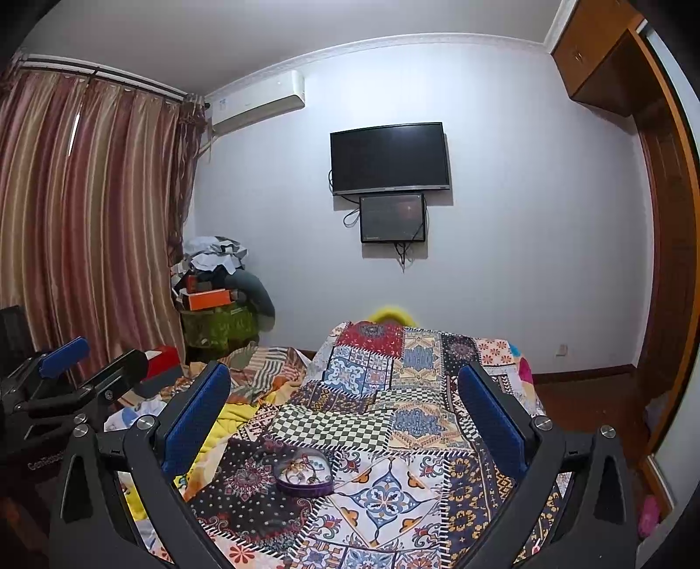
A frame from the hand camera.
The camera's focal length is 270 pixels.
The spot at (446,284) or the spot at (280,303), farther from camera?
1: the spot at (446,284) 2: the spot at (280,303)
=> 2
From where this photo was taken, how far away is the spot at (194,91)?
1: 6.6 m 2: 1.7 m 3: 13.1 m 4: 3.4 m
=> 2
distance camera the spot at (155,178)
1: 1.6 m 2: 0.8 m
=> 1
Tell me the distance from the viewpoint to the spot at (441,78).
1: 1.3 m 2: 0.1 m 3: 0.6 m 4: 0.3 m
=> 1
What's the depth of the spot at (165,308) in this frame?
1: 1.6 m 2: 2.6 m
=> 1
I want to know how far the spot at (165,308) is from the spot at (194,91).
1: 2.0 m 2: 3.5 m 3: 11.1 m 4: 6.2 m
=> 1
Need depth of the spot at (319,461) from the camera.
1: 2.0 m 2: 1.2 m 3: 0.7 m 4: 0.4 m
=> 4
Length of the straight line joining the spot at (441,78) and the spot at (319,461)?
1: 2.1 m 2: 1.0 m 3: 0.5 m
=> 1
